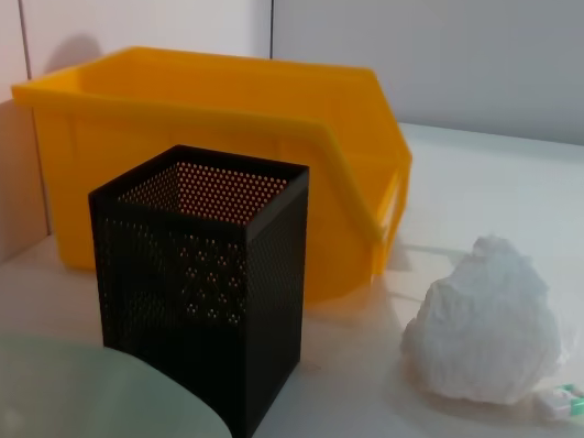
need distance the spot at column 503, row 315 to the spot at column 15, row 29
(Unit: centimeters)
33.9 centimeters
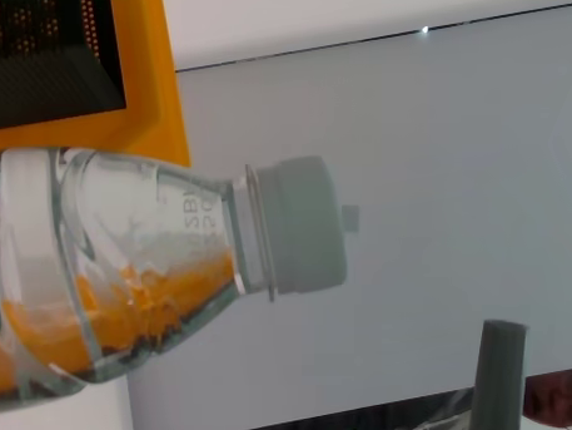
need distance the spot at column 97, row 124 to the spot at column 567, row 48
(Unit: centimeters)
67.6 centimeters
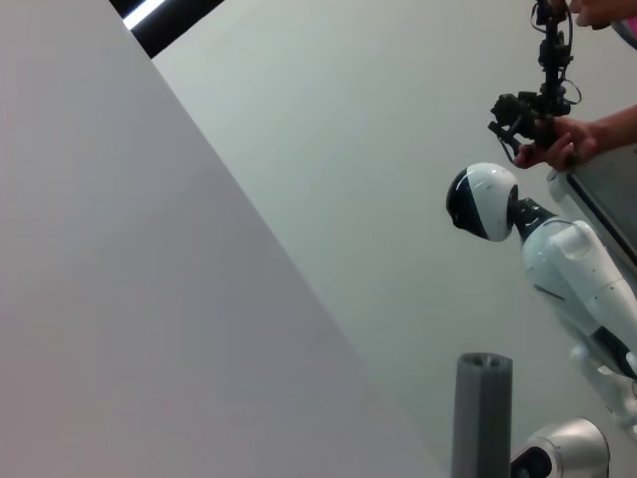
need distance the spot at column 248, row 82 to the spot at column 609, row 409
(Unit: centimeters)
172.9 centimeters
